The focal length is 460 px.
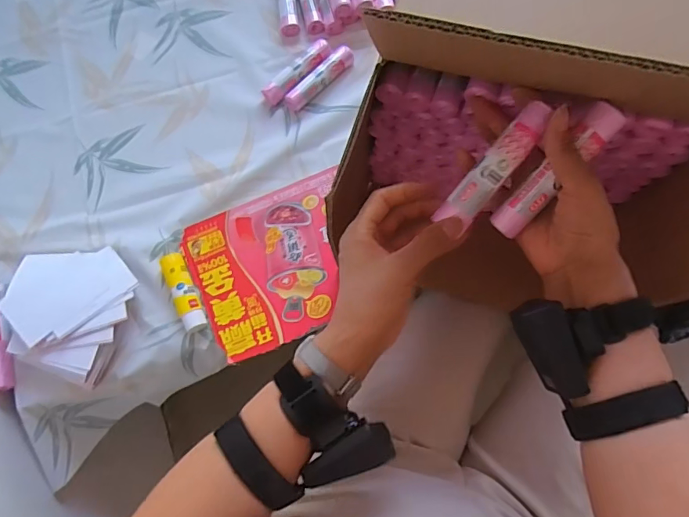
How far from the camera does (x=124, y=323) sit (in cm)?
59.0

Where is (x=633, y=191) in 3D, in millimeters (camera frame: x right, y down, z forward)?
(301, -70, 479)

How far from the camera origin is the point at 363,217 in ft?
1.257

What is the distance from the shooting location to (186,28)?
73.1 cm

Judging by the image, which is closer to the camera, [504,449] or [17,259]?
[504,449]

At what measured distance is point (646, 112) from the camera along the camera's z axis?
1.254 feet

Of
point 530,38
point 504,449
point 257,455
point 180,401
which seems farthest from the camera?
point 180,401

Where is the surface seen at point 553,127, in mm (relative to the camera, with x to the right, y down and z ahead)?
(153, -96, 337)

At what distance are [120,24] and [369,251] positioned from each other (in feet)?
2.112

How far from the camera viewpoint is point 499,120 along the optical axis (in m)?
0.392

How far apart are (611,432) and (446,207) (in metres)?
0.200

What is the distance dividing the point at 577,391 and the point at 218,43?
688 millimetres

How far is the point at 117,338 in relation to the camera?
58.2cm

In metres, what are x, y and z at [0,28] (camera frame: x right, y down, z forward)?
(-0.548, -0.366, 0.734)

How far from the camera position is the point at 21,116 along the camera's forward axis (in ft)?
2.277

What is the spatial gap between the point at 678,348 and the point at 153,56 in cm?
117.9

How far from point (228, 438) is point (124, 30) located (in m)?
0.688

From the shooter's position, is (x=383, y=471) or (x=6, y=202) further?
(x=6, y=202)

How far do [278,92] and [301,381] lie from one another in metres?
0.476

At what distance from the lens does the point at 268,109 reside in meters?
0.681

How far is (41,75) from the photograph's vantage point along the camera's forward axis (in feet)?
2.339

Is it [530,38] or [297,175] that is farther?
[297,175]

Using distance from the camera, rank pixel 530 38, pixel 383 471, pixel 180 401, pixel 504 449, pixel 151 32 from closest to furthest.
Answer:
1. pixel 530 38
2. pixel 383 471
3. pixel 504 449
4. pixel 151 32
5. pixel 180 401
